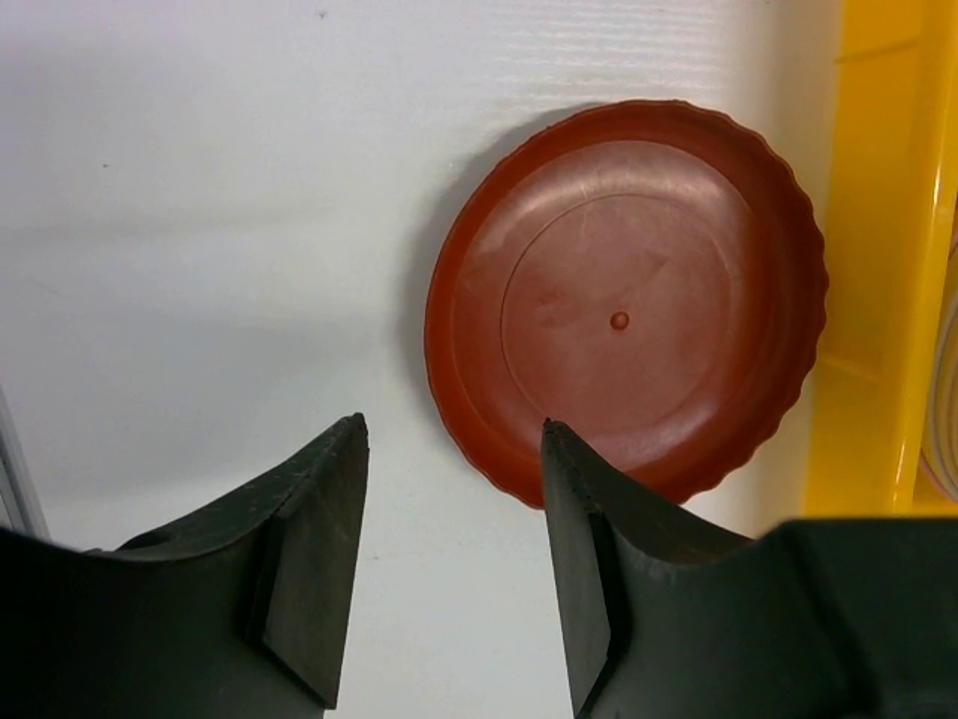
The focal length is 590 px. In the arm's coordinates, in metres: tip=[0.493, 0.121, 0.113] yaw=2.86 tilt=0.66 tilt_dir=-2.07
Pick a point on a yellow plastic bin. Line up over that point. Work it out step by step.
Yellow plastic bin: pixel (892, 190)
Going straight down, the gripper lands at: (431, 361)
Error right in the image ≈ 0.165 m
Error up in the image ≈ 0.063 m
Image right, in the arm's axes = (cos(yaw), sin(yaw)) = (cos(2.86), sin(2.86)) = (-0.961, 0.278)
Image up, in the arm's axes = (-sin(yaw), cos(yaw)) = (-0.278, -0.961)
Move = error right × image right + error up × image up = 0.165 × (-0.961, 0.278) + 0.063 × (-0.278, -0.961) = (-0.176, -0.015) m
Goal = tip + move = (0.493, 0.121) + (-0.176, -0.015) = (0.317, 0.106) m
Length of the move = √((-0.176)² + (-0.015)²) = 0.177 m
Already lined up (within 0.02 m)? 0.177 ≥ 0.02, so no
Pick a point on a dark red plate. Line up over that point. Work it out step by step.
Dark red plate: pixel (630, 280)
Going straight down, the gripper lands at: (431, 361)
Error right in the image ≈ 0.087 m
Error up in the image ≈ 0.028 m
Image right, in the arm's axes = (cos(yaw), sin(yaw)) = (cos(2.86), sin(2.86)) = (-0.961, 0.278)
Image up, in the arm's axes = (-sin(yaw), cos(yaw)) = (-0.278, -0.961)
Move = error right × image right + error up × image up = 0.087 × (-0.961, 0.278) + 0.028 × (-0.278, -0.961) = (-0.091, -0.003) m
Goal = tip + move = (0.493, 0.121) + (-0.091, -0.003) = (0.402, 0.118) m
Length of the move = √((-0.091)² + (-0.003)²) = 0.091 m
Already lined up (within 0.02 m)? 0.091 ≥ 0.02, so no
